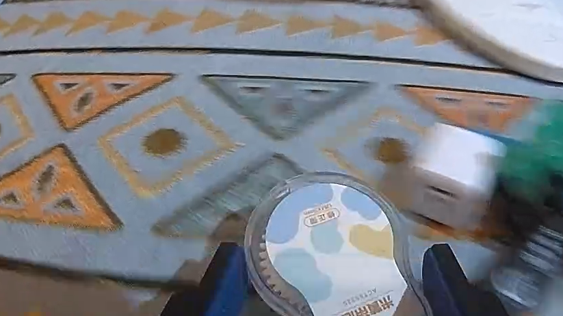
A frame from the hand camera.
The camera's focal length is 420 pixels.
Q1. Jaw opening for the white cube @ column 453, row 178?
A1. 3.2 centimetres

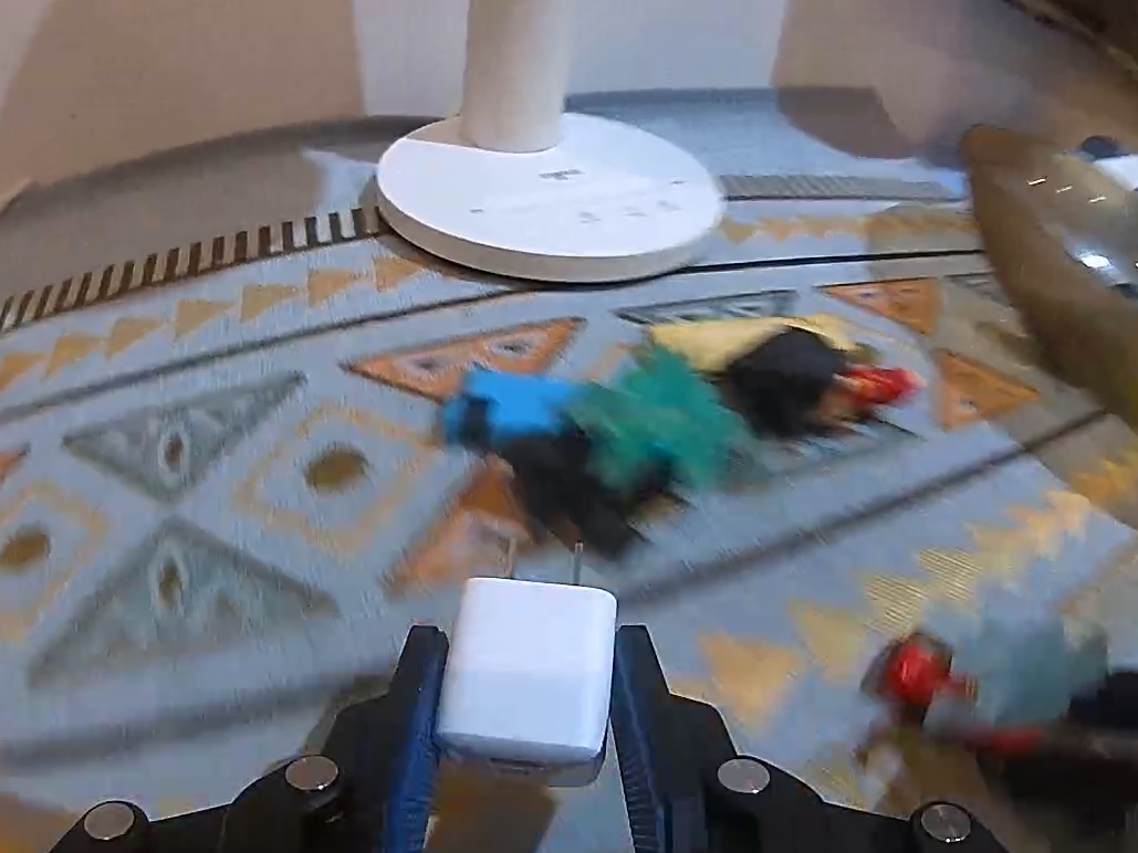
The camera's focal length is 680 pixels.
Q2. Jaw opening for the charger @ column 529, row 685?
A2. 2.5 centimetres

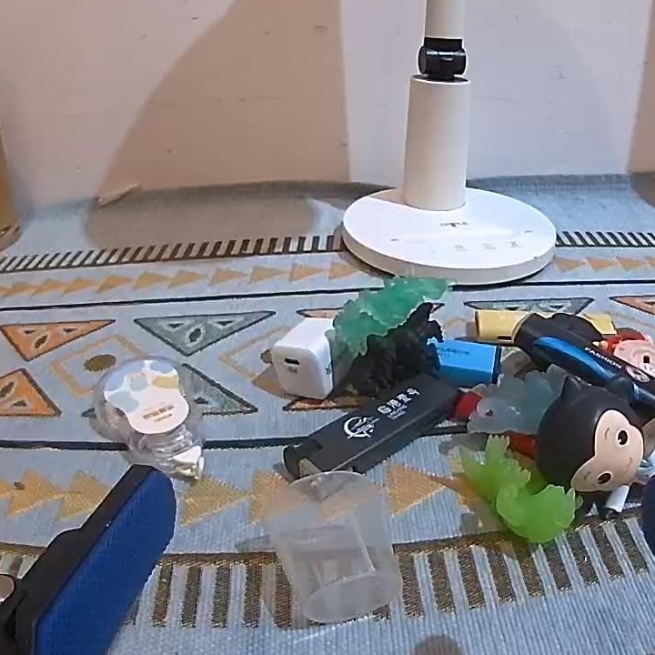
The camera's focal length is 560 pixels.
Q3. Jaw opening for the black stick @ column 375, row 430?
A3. 2.3 centimetres

